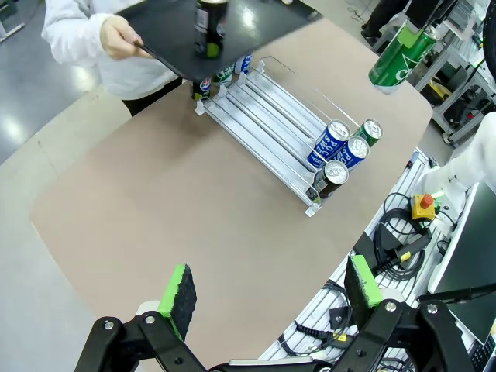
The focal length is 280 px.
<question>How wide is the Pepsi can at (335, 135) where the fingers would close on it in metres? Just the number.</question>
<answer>0.046</answer>
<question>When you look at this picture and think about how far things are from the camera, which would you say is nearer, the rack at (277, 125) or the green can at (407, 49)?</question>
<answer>green can</answer>
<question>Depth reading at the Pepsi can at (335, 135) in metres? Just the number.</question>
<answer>0.545</answer>
